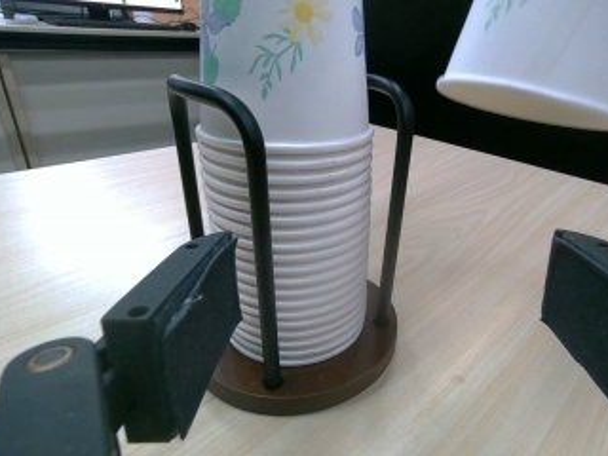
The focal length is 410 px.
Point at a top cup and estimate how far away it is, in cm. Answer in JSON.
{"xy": [282, 48], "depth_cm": 13.2}
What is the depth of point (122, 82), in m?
1.423
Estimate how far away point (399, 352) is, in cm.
21.3
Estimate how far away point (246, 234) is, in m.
0.158
